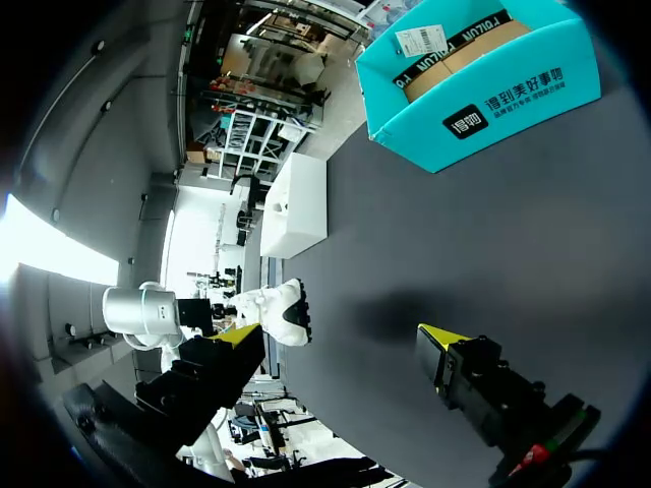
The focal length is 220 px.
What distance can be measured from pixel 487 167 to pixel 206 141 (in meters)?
4.280

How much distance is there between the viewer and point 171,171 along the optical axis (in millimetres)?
3710

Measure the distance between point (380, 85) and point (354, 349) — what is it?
629 mm

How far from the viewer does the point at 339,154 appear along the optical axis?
0.686 m

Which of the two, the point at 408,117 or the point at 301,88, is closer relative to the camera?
the point at 408,117

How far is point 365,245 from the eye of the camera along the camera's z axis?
1.705 ft

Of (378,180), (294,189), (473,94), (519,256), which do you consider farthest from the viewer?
(294,189)

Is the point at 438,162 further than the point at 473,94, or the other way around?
the point at 438,162

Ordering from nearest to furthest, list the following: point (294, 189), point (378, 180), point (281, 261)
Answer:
point (378, 180) < point (294, 189) < point (281, 261)

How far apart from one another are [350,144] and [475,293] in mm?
569

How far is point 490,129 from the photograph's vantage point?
21.9cm

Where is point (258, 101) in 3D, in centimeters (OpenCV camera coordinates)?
(-124.7, -227.4, 249.6)

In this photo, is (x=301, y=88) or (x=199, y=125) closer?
(x=199, y=125)

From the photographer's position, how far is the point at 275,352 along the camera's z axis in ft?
4.080

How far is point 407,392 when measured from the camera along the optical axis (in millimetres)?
345

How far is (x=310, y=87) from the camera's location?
148.16 inches

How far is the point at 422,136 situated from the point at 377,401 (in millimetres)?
541

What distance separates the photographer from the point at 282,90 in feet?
9.097

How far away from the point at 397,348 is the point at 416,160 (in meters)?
0.359

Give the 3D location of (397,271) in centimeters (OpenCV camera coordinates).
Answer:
(11.5, 4.4, 42.3)

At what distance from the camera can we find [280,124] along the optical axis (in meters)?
3.290

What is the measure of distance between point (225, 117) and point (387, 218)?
3.532 meters

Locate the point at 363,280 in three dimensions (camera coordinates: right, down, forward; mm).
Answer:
(55, 72, 512)
